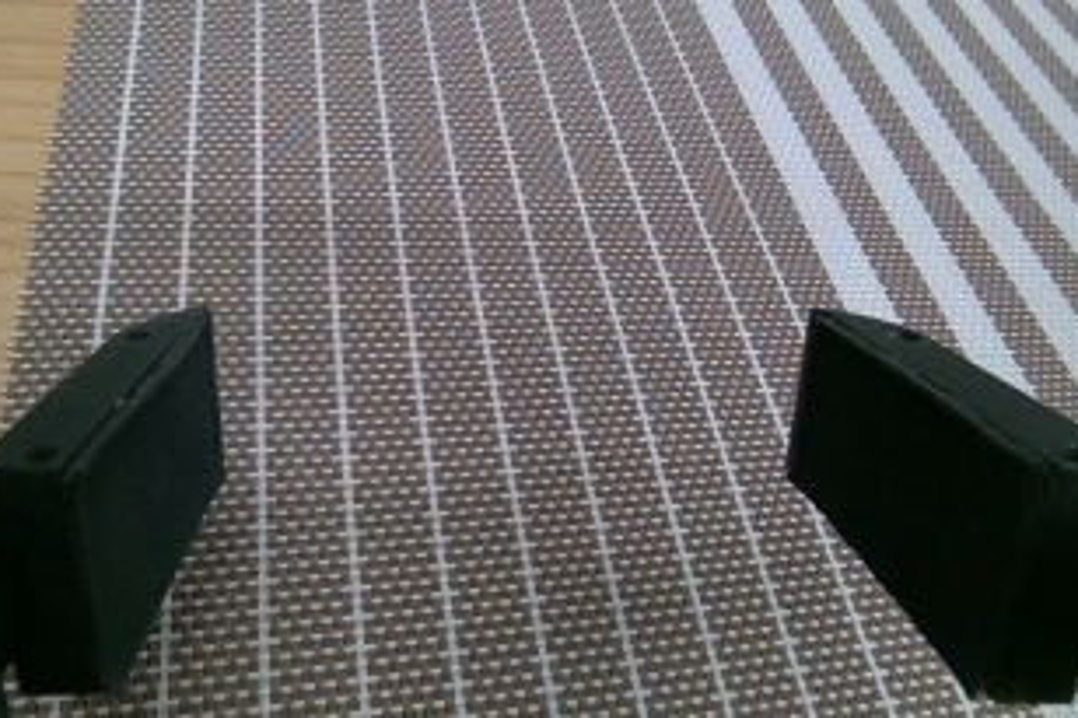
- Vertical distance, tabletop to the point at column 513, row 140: 0 millimetres.
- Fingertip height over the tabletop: 17 millimetres.
